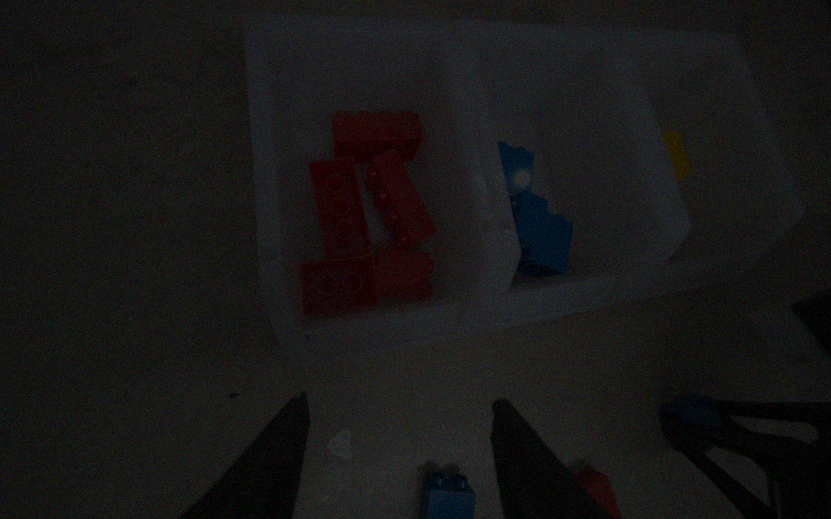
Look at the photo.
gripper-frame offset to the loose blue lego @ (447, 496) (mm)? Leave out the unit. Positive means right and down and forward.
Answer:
(30, 125, 38)
